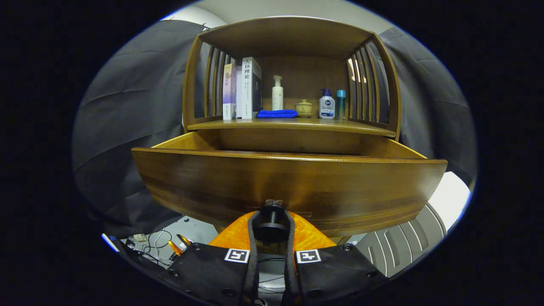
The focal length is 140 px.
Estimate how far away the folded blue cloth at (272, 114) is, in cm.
46.5
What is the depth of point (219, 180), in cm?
14.6
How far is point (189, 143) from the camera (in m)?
0.303
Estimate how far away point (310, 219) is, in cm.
15.1
